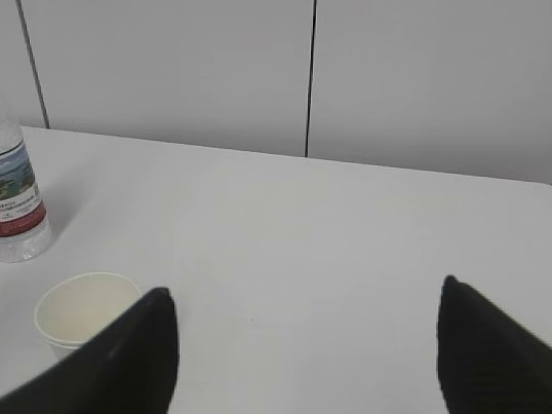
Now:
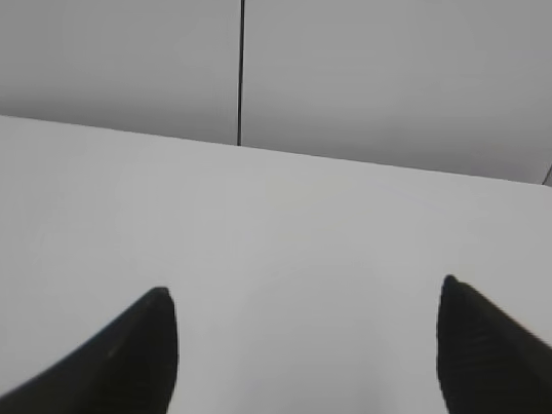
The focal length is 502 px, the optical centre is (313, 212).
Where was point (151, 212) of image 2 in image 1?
[241, 198]
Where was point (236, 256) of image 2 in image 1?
[300, 224]
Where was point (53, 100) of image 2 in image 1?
[166, 129]
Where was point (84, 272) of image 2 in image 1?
[202, 231]
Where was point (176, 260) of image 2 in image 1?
[261, 226]
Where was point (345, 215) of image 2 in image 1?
[377, 201]
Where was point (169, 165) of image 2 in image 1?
[250, 170]
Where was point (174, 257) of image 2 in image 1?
[259, 224]
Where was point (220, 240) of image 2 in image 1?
[289, 215]
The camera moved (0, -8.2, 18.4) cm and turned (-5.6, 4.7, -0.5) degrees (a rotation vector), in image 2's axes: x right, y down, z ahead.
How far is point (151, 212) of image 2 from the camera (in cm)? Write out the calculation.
In image 1: (241, 198)
Lens distortion: small
Corrected for the turn = (241, 198) rotated by (5.6, -4.7, 0.5) degrees = (198, 147)
Disparity in y = 147 - 212 = -65 px
Pixels from centre = 147 - 212 = -65 px
Depth = (focal length * move down - pixels from centre * move ahead) / disparity = (502 * (-8.2) - (-65) * 18.4) / (-65) = (-4116.4 - (-1196)) / (-65) = -2920.4 / (-65) = 44.9 cm
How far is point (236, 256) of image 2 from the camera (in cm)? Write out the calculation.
In image 1: (300, 224)
Lens distortion: small
Corrected for the turn = (300, 224) rotated by (5.6, -4.7, 0.5) degrees = (259, 174)
Disparity in y = 174 - 256 = -82 px
Pixels from centre = 174 - 212 = -38 px
Depth = (focal length * move down - pixels from centre * move ahead) / disparity = (502 * (-8.2) - (-38) * 18.4) / (-82) = (-4116.4 - (-699.2)) / (-82) = -3417.2 / (-82) = 41.7 cm
